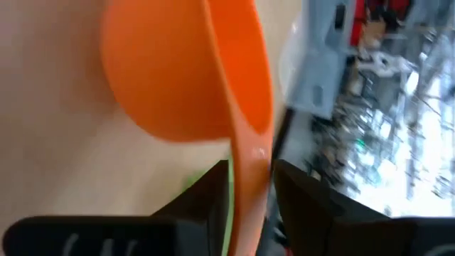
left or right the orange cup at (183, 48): left
